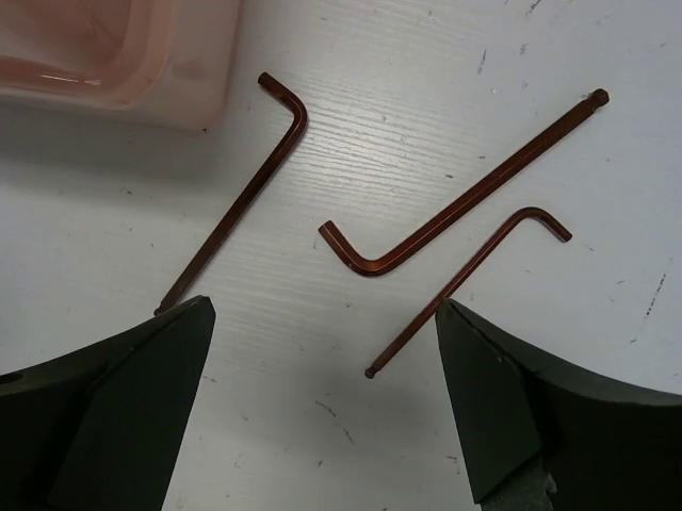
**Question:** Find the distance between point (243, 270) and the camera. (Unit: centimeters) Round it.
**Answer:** 26 cm

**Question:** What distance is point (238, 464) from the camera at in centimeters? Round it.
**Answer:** 27 cm

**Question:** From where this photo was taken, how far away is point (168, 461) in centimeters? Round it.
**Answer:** 11 cm

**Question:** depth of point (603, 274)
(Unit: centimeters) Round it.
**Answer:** 25 cm

